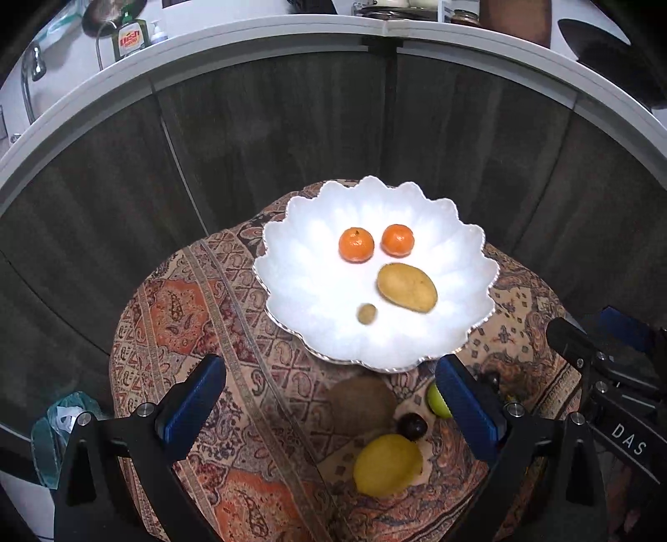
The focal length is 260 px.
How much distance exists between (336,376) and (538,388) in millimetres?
258

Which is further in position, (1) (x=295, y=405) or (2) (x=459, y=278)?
(2) (x=459, y=278)

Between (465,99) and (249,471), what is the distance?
596 mm

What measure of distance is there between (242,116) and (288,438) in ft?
1.51

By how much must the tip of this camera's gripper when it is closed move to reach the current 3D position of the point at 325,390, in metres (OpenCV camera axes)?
(-0.005, 0.078, 0.121)

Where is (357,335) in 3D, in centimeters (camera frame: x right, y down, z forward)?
(3.0, 5.8, 27.9)

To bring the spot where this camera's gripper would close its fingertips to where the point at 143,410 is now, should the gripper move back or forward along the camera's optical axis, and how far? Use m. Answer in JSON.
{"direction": "back", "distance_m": 0.069}

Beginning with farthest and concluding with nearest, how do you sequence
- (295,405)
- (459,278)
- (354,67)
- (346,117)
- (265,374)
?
(346,117), (354,67), (459,278), (265,374), (295,405)

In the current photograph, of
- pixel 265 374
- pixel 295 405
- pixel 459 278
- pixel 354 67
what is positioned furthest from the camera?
pixel 354 67

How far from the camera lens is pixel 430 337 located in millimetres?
267

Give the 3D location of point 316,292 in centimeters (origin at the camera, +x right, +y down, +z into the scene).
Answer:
(-1.8, 1.2, 31.7)

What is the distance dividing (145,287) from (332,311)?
308mm

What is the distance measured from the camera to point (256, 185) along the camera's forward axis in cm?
45.4

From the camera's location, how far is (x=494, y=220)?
1.314 ft

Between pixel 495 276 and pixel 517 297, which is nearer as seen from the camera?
pixel 495 276

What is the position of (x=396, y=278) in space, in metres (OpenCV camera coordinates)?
(0.075, -0.005, 0.284)

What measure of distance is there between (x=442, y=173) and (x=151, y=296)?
0.57 m

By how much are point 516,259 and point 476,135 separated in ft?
0.79

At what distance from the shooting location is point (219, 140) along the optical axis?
0.35 m

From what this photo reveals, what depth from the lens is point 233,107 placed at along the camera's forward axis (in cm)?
32.1

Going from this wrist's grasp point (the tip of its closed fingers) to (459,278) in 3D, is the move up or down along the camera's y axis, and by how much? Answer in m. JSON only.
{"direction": "up", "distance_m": 0.040}

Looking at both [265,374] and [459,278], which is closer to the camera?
[265,374]

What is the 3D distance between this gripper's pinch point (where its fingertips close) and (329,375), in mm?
146

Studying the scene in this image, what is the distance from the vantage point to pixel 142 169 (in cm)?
29.6

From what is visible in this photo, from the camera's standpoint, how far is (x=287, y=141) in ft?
1.40

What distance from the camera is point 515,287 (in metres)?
0.31

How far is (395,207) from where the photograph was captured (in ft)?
1.20
